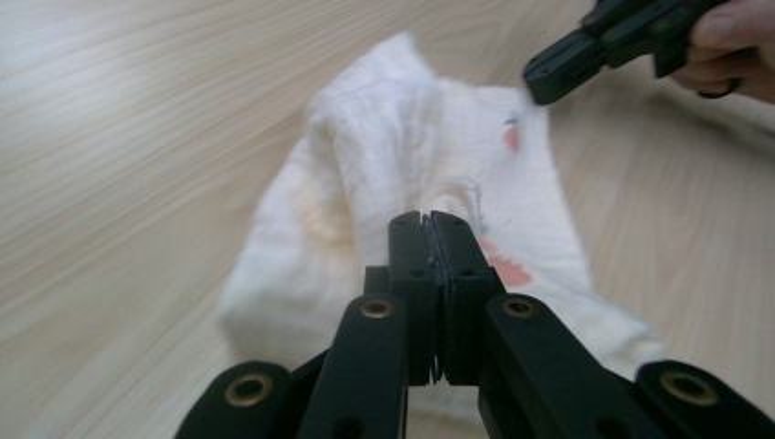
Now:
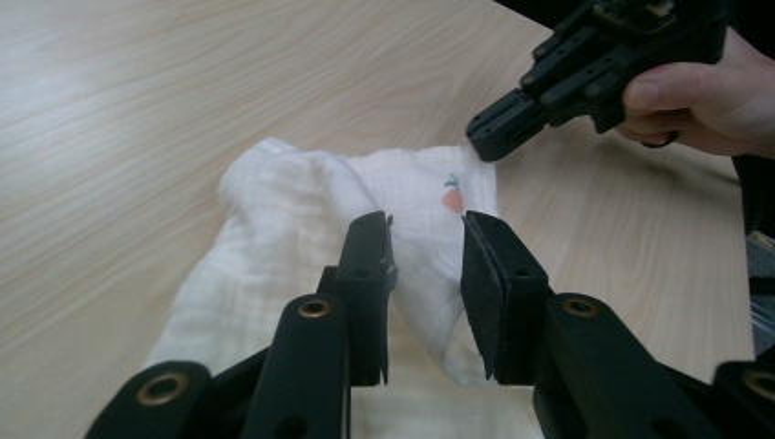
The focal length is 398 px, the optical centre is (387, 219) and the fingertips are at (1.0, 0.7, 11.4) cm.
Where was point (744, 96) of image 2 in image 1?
out of view
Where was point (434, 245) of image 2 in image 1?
[495, 181]
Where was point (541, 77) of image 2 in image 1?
[603, 16]
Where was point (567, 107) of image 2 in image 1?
[630, 45]
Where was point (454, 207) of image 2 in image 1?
[512, 146]
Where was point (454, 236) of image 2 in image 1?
[511, 176]
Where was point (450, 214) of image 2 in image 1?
[509, 153]
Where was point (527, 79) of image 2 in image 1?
[590, 19]
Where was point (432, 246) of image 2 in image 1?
[493, 181]
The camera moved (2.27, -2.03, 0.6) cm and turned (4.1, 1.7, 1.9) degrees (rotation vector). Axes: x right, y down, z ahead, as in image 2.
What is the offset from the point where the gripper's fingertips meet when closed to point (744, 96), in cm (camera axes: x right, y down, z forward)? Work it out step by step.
In image 1: out of view, so can't triangulate
Depth by eye ≈ 20.5 cm
Right of the camera ≈ 18.6 cm
Down from the camera ≈ -6.4 cm
From the fingertips = (right, down, depth) − fingertips = (18.6, -6.4, 20.5) − (1.0, 0.7, 11.4) = (17.6, -7.1, 9.1) cm
Between the fingers? no
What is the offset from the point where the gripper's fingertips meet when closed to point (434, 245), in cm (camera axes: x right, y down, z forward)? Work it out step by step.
In image 1: (495, 181)
Lens distortion: small
Corrected for the turn = (495, 181) rotated by (-4.1, -1.7, -1.9) degrees = (481, 206)
Disparity in x = 481 − 434 = 47 px
Pixels from centre = 481 − 387 = 94 px
Depth = (focal length × move right − pixels from centre × move ahead) / disparity = (398 × 2.27 − 94 × 0.6) / 47 = (903.46 − 56.4) / 47 = 847.06 / 47 = 18.0 cm
Right of the camera = (x − centre x) × depth / focal length = (434 − 387) × 18.0 / 398 = 2.1 cm
Down from the camera = (y − centre y) × depth / focal length = (245 − 219) × 18.0 / 398 = 1.2 cm
From the fingertips = (right, down, depth) − fingertips = (2.1, 1.2, 18.0) − (1.0, 0.7, 11.4) = (1.1, 0.5, 6.6) cm
Between the fingers? no
